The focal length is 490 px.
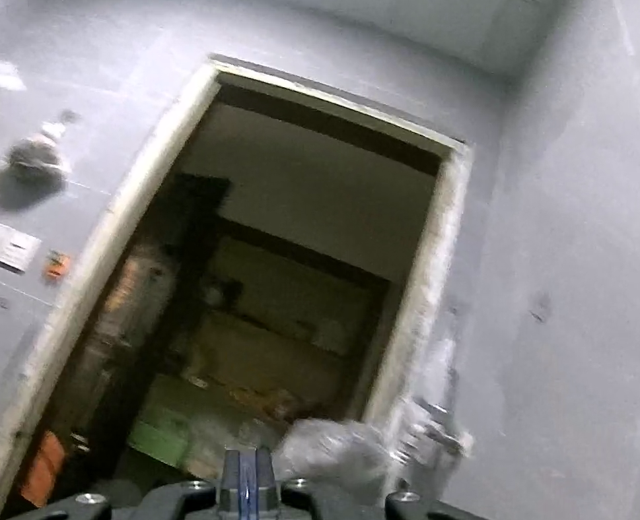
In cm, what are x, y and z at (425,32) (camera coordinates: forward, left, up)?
(142.6, -35.0, 73.2)

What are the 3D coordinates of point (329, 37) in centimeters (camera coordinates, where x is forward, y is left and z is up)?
(142.9, -5.0, 70.0)

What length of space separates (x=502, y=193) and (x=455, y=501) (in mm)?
763

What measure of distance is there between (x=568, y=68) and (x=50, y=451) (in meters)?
1.998

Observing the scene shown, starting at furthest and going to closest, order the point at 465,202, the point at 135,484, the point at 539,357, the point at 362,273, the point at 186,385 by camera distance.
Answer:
the point at 362,273 → the point at 186,385 → the point at 135,484 → the point at 465,202 → the point at 539,357

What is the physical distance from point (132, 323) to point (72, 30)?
43.37 inches

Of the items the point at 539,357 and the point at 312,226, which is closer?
the point at 539,357

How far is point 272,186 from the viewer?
222.8cm

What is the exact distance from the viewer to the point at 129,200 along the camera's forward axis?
1112 mm

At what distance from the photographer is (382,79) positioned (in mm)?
1378

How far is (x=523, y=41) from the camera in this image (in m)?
1.305

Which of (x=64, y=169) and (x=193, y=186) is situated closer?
(x=64, y=169)

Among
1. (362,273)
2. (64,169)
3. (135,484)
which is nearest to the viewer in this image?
(64,169)

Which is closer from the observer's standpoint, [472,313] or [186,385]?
[472,313]

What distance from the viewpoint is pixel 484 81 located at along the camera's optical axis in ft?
4.717

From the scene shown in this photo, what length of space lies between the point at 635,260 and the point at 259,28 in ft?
4.171

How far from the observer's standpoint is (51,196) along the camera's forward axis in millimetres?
1083

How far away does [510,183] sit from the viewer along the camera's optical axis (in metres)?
1.154

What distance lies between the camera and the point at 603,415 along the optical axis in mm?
468

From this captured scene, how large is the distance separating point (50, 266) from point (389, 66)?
1.095 metres

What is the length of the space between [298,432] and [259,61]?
103.7 centimetres

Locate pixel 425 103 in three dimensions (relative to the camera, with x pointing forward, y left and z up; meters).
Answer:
(1.360, -0.313, 0.458)

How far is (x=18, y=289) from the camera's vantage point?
3.201 ft
